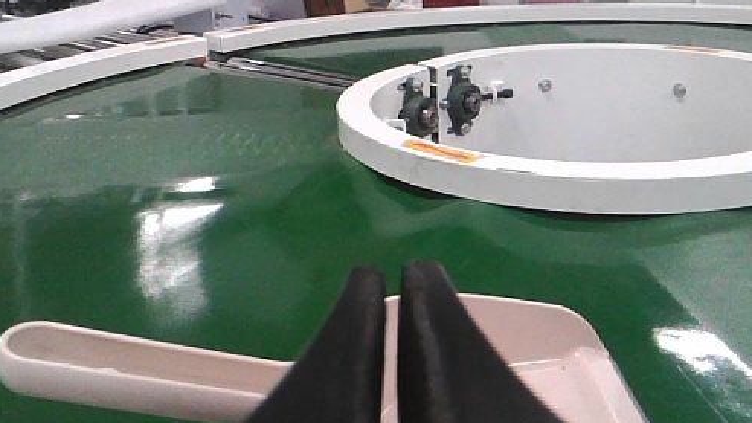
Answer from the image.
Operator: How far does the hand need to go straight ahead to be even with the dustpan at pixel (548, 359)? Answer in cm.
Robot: 24.5 cm ahead.
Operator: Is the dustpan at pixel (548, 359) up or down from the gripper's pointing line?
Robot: Shift down.
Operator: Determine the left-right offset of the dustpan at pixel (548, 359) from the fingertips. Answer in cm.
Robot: My estimate is 9.5 cm right.
